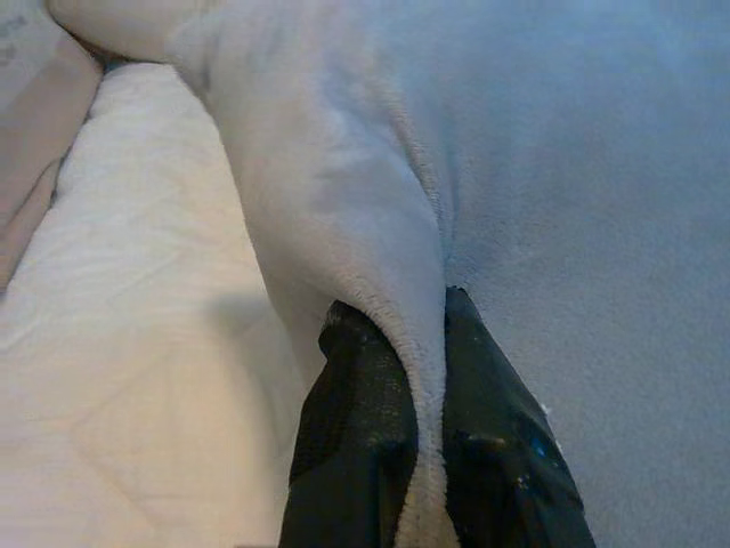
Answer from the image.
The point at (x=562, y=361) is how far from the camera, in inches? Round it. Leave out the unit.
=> 4
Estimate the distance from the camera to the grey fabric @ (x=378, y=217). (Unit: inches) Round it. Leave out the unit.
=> 3
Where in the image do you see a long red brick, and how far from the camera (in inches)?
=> not in the image
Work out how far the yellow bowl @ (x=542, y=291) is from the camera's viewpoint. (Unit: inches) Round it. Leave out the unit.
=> not visible
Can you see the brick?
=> no
